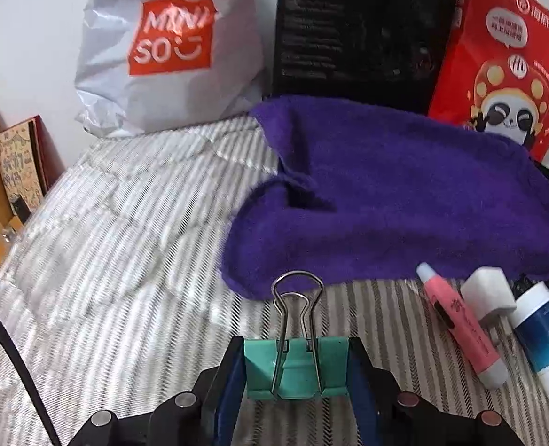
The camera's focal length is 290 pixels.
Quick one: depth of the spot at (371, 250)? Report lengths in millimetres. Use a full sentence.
In camera coordinates, the spot at (371, 250) has a depth of 151 millimetres.
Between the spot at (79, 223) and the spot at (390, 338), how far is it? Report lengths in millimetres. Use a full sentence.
The actual distance between the spot at (390, 338) and the spot at (79, 223) is close to 241 millimetres.
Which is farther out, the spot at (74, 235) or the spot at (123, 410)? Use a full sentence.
Between the spot at (74, 235) and the spot at (123, 410), the one lying at greater depth is the spot at (74, 235).
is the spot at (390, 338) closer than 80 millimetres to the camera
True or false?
false
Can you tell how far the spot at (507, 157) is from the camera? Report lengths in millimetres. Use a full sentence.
The distance between the camera and the spot at (507, 157) comes out to 288 millimetres.
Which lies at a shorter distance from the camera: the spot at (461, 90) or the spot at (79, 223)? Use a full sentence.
Between the spot at (79, 223) and the spot at (461, 90), the nearer to the camera turns out to be the spot at (79, 223).
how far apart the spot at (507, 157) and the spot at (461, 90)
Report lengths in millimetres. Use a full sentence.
The spot at (507, 157) and the spot at (461, 90) are 109 millimetres apart.
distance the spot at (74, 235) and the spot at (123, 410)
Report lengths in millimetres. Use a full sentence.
In the real scene, the spot at (74, 235) and the spot at (123, 410) are separated by 147 millimetres, point to point.
